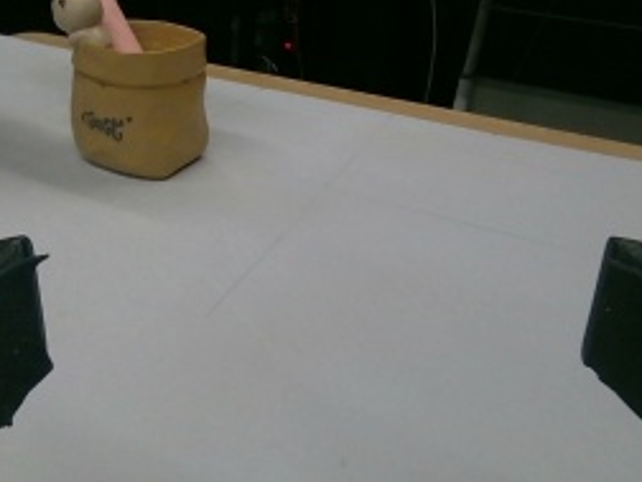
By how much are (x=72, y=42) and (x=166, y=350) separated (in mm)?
193

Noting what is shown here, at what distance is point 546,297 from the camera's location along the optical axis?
26.3 centimetres

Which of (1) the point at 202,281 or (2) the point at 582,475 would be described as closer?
(2) the point at 582,475

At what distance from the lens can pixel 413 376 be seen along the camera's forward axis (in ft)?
0.697

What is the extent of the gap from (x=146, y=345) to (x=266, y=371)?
0.048 m

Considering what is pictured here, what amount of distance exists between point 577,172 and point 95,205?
1.002 ft

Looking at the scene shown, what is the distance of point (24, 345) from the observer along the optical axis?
7.6cm

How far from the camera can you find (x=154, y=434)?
0.583 feet

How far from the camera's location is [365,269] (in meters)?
0.268

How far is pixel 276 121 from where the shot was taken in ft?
1.384

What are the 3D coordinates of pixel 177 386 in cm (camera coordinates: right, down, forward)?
(-5.2, 5.2, 19.6)

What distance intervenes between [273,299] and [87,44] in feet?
0.580

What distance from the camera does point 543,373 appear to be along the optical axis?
0.722ft

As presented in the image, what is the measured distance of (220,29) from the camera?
1.762 meters

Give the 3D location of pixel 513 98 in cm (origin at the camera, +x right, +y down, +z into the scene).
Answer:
(55.2, -41.4, 166.5)

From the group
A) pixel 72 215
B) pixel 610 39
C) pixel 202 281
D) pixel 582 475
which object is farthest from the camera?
pixel 610 39

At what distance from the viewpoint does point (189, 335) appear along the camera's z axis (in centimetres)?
21.8

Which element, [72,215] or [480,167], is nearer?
[72,215]

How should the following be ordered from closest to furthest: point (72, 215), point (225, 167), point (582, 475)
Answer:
point (582, 475) < point (72, 215) < point (225, 167)

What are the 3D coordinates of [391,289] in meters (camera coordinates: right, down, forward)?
(0.031, 0.022, 0.257)

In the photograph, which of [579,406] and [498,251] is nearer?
[579,406]

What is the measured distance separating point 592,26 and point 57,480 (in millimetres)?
1687

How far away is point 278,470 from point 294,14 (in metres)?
2.027
